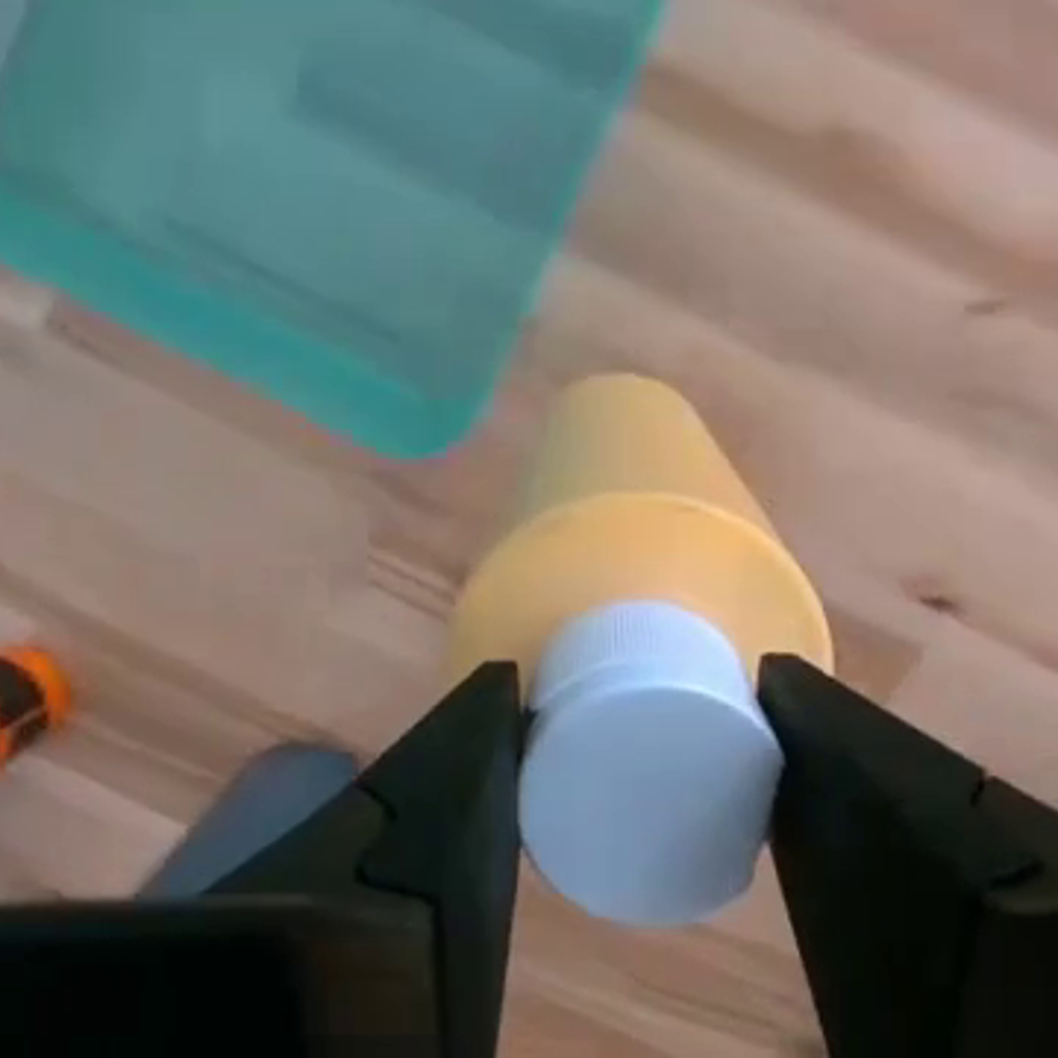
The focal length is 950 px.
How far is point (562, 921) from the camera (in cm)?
31.8
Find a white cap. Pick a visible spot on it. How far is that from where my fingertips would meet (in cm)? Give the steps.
Where the fingertips would meet: pixel (650, 689), depth ≈ 10.9 cm
White cap: pixel (653, 753), depth ≈ 8.6 cm
Forward = object depth - fingertip depth = 8.6 - 10.9 = -2.3 cm
Right of the fingertips ≈ -0.2 cm
Down from the fingertips ≈ 0.2 cm
Distance = √(forward² + right² + down²) = √((-2.3)² + (-0.2)² + 0.2²) = 2.3 cm
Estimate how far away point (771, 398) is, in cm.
28.6
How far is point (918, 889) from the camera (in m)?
0.065
